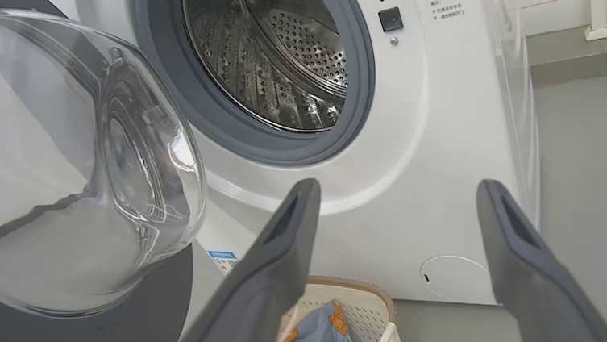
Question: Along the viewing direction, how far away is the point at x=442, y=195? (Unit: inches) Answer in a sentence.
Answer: The distance between the lens and the point at x=442, y=195 is 17.9 inches.

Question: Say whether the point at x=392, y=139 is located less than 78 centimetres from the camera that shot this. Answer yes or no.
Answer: yes

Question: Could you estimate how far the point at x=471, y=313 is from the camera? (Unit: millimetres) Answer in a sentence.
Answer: The camera sees the point at x=471, y=313 at a depth of 571 millimetres.

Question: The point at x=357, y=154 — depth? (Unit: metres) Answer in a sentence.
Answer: The distance from the camera to the point at x=357, y=154 is 0.501 metres.

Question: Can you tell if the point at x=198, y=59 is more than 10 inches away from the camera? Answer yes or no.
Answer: yes

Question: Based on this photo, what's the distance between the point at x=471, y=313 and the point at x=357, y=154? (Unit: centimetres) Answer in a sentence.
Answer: The 3D distance between the point at x=471, y=313 and the point at x=357, y=154 comes to 30.0 centimetres.

